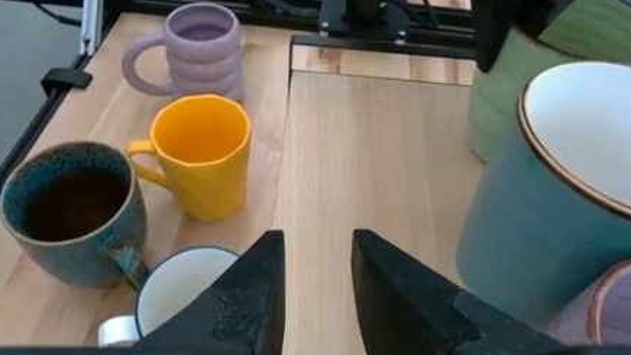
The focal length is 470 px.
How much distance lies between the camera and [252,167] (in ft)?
1.688

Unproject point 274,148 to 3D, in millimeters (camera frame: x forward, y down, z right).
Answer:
(534, -33, -48)

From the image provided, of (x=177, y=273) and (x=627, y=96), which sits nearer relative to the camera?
(x=627, y=96)

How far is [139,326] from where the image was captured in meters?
0.292

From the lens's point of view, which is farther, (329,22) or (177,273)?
(329,22)

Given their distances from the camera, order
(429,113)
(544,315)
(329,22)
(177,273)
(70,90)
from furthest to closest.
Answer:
1. (329,22)
2. (70,90)
3. (429,113)
4. (177,273)
5. (544,315)

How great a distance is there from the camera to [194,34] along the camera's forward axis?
52.5 cm

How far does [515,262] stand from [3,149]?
1.726 metres

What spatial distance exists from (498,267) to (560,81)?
3.77 inches

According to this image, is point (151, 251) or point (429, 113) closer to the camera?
point (429, 113)

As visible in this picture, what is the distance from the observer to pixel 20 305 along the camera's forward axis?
15.39 inches

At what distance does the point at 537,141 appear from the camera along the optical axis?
198mm

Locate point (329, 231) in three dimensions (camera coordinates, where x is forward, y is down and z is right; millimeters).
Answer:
(301, 34, 8)

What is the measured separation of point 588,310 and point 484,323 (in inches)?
4.84

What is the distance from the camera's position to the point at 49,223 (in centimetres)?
37.9

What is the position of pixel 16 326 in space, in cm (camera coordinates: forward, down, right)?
(37.9, 12.6, -25.3)

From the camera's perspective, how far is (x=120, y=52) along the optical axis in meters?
0.620

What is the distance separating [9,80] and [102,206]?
169.9cm

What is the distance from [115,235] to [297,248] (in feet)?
0.478

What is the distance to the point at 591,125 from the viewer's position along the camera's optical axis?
208 millimetres

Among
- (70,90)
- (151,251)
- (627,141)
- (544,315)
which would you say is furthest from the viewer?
(70,90)

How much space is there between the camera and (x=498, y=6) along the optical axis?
267mm

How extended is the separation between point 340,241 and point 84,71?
457 millimetres
